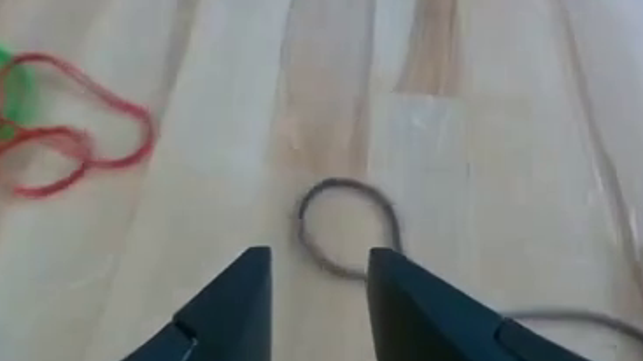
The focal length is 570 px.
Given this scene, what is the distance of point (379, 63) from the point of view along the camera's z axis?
270mm

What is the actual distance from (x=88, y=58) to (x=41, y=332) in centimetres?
12.8

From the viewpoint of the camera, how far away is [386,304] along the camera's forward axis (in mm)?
93

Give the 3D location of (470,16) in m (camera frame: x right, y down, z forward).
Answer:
(0.075, -0.083, 0.297)

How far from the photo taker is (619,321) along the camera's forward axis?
0.208 meters

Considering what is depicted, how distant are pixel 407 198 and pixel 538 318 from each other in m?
0.063

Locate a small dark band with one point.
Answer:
(344, 226)

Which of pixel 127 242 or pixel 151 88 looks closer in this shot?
pixel 127 242

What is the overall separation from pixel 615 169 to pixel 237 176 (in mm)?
158

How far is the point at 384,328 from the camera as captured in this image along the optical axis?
9.5cm

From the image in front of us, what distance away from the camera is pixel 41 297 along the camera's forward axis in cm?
18.7

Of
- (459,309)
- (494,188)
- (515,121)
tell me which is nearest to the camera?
(459,309)

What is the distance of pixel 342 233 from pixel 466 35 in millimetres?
133

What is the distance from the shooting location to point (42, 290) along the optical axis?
18.9 centimetres

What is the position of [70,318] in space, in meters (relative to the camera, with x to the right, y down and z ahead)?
(-0.084, 0.046, 0.185)

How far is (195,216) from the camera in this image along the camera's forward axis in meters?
0.212

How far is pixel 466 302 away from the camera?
83mm

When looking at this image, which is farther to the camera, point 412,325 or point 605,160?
point 605,160
